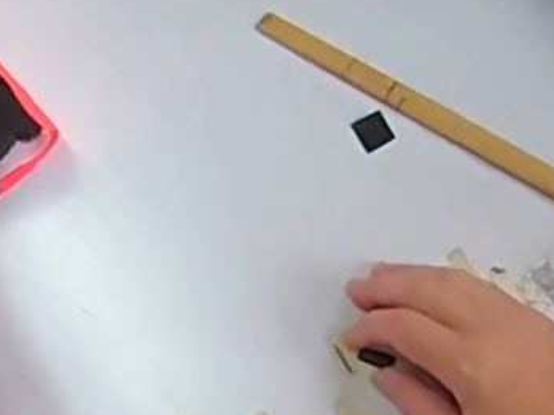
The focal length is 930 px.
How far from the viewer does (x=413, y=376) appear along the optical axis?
0.470 m

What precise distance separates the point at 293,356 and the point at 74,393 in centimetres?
11.6

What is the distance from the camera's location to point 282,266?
1.707 feet

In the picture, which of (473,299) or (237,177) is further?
(237,177)

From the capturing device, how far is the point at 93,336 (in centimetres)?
50.6

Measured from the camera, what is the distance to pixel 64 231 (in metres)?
0.533

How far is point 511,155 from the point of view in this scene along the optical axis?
1.739ft

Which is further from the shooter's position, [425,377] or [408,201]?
[408,201]

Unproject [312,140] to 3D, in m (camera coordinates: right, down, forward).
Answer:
(0.021, -0.040, 0.552)

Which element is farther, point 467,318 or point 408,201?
point 408,201

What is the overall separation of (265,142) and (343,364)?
0.464 ft

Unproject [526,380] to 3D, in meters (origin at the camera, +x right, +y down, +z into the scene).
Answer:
(0.116, 0.081, 0.432)

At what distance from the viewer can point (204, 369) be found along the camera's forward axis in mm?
500

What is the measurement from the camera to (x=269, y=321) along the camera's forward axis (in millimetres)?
508

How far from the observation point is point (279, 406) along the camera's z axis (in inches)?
19.39

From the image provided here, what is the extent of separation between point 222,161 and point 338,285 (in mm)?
104

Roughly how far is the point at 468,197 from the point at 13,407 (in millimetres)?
270

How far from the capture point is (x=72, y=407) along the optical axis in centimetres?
49.2

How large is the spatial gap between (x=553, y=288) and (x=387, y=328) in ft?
0.338

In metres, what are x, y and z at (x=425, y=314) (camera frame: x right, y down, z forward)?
(0.074, 0.053, 0.465)
